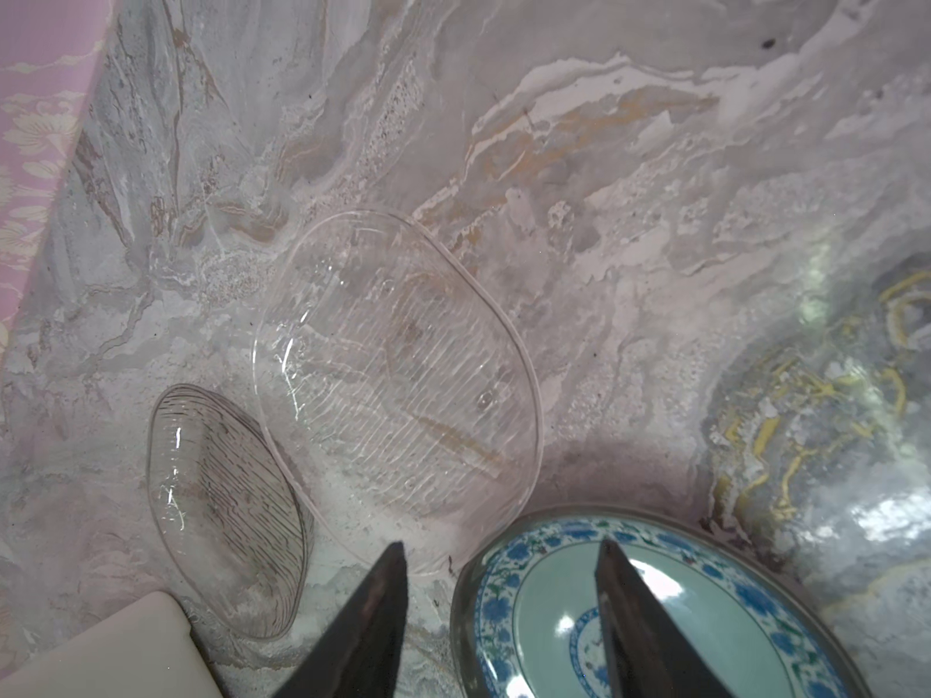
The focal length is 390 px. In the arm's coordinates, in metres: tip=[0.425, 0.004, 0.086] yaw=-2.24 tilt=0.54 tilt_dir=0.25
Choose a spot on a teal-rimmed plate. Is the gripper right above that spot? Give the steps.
Teal-rimmed plate: pixel (528, 650)
Where the gripper would land: (571, 448)
Error right in the picture: about -0.017 m
Error up in the picture: about -0.093 m
Picture right, in the arm's axes = (cos(yaw), sin(yaw)) = (cos(-2.24), sin(-2.24)) = (-0.620, -0.784)
Picture up, in the arm's axes = (-sin(yaw), cos(yaw)) = (0.784, -0.620)
Move = error right * picture right + error up * picture up = -0.017 * (-0.620, -0.784) + (-0.093) * (0.784, -0.620) = (-0.062, 0.071) m
Target = tip + move = (0.425, 0.004) + (-0.062, 0.071) = (0.363, 0.075) m
Length of the move = sqrt((-0.062)^2 + 0.071^2) = 0.094 m
Lined up (within 0.02 m)? 0.094 >= 0.02, so no
